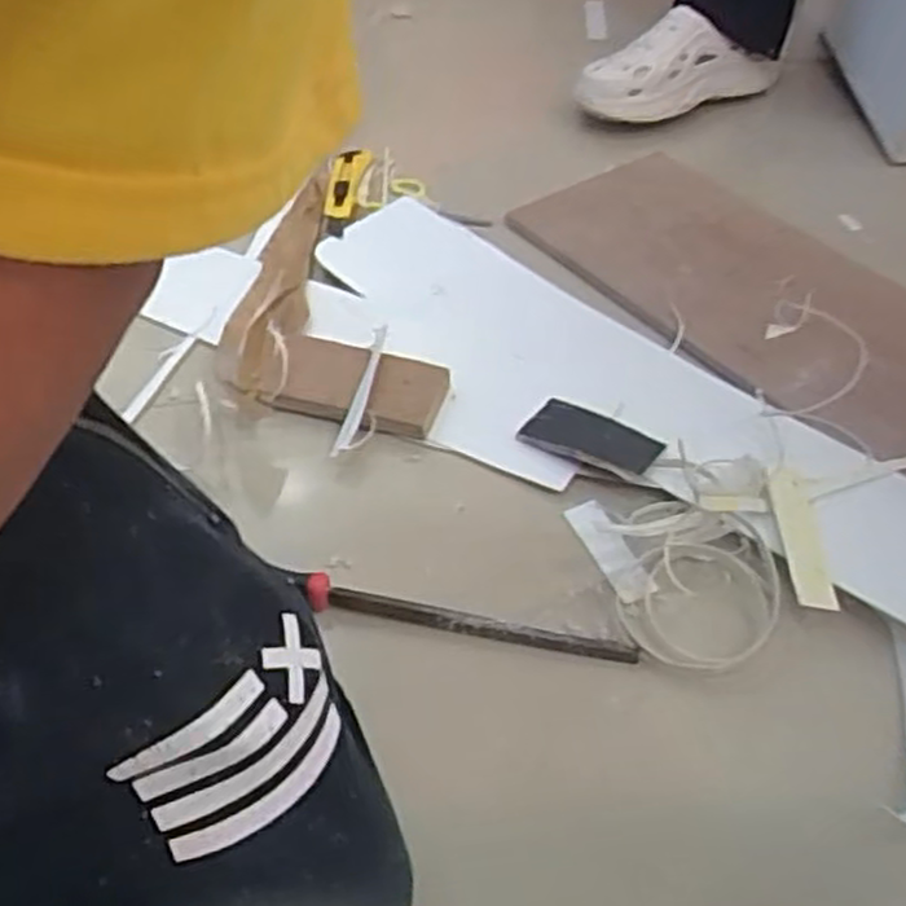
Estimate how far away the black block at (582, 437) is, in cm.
71.0
